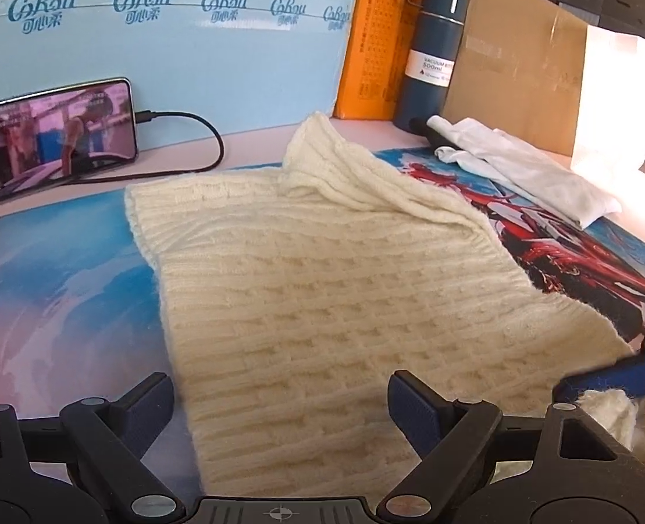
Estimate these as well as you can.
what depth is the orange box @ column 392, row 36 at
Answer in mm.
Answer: I'd say 557 mm.
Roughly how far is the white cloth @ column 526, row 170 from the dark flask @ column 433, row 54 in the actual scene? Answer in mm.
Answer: roughly 205 mm
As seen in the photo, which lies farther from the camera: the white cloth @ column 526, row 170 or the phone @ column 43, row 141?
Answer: The white cloth is deeper.
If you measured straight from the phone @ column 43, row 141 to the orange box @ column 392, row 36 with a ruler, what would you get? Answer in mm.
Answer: The distance is about 481 mm.
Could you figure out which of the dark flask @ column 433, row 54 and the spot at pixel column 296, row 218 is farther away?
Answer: The dark flask @ column 433, row 54 sits farther back.
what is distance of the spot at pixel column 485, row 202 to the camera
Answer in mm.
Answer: That's 416 mm.
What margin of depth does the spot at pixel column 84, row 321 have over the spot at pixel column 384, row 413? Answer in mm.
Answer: Something like 24 mm.
